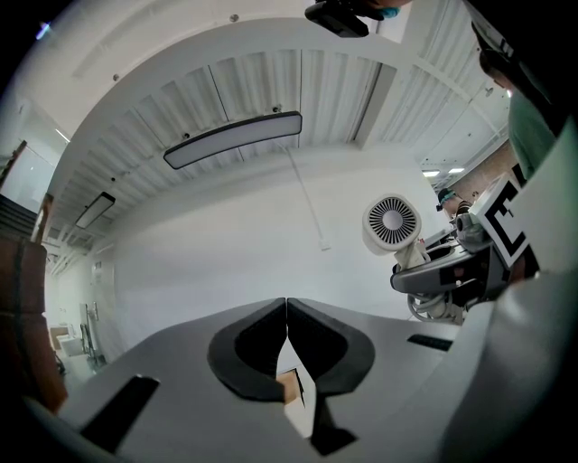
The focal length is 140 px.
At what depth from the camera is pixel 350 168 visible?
4.275ft

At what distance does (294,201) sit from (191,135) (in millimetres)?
1168

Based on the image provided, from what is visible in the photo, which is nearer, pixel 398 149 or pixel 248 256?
pixel 248 256

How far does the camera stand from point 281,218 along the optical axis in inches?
46.10

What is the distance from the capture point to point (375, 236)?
15.2 centimetres

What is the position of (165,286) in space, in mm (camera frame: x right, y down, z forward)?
(-1216, 538, 1034)

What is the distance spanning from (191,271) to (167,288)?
35.9 centimetres

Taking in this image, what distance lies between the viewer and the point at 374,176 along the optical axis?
1.260m

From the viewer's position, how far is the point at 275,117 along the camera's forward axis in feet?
2.613

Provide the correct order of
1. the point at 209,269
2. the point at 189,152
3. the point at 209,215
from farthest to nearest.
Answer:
the point at 209,215
the point at 209,269
the point at 189,152

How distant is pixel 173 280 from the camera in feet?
3.441

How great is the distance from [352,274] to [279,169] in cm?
120.6

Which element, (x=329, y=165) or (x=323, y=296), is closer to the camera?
(x=323, y=296)

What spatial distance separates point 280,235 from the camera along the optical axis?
3.687 ft

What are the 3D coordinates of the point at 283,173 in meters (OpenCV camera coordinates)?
(-0.049, -0.604, 1.325)

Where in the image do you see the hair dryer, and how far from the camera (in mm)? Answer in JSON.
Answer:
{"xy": [392, 224], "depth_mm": 148}

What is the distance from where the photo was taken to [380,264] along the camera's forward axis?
996 mm

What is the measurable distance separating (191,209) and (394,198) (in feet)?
5.380
